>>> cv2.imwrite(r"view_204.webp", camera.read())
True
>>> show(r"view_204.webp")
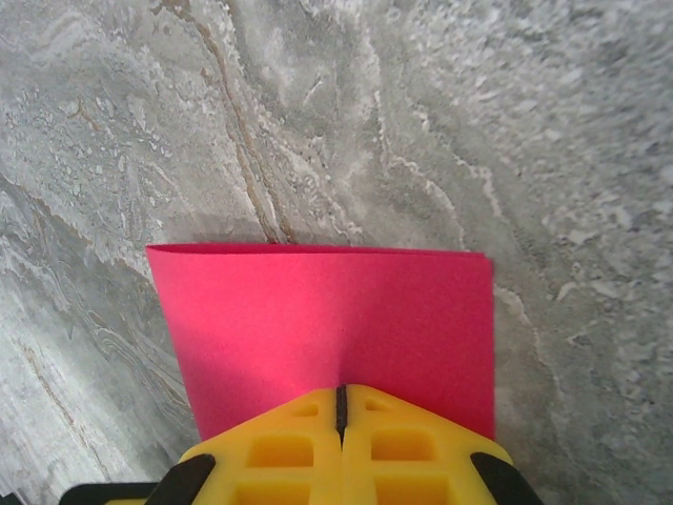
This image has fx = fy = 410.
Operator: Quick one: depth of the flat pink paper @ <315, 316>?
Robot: Approximately 9 centimeters
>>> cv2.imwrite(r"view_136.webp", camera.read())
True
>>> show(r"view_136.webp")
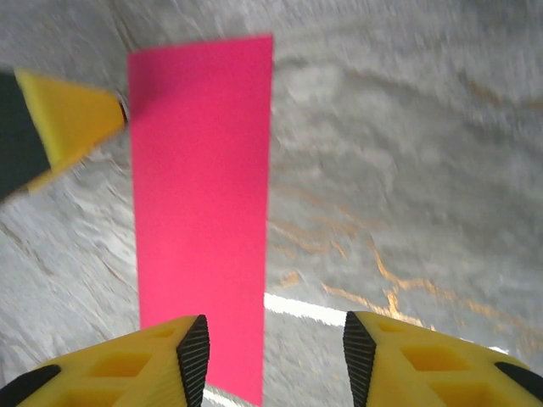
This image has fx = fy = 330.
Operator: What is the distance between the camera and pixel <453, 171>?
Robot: Approximately 12 centimeters
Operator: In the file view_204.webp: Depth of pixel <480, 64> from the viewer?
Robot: Approximately 6 centimeters
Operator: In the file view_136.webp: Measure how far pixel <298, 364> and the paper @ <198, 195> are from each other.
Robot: Approximately 10 centimeters
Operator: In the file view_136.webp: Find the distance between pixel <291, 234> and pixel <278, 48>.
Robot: Approximately 8 centimeters
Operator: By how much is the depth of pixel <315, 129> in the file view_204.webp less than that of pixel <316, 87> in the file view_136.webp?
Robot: 6 centimeters
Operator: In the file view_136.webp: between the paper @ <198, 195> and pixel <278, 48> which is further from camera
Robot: The paper @ <198, 195>
